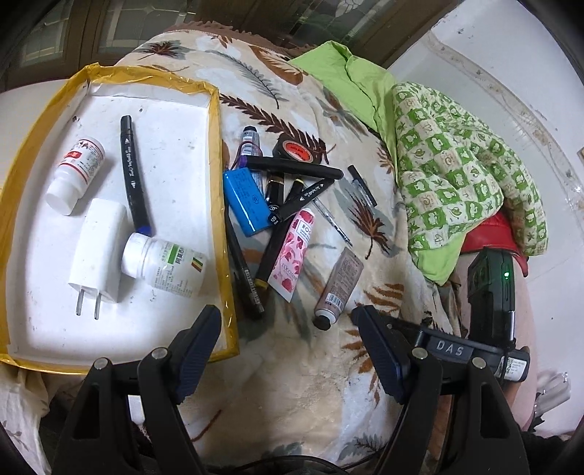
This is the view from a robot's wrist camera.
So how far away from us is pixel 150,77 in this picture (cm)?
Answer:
16.9 centimetres
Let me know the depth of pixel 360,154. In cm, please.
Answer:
40.3 centimetres
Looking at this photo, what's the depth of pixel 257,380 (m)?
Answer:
0.158 metres
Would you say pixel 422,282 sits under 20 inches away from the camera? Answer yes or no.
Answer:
yes
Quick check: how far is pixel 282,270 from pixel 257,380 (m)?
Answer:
0.099 metres
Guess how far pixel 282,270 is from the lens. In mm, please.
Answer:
199 millimetres
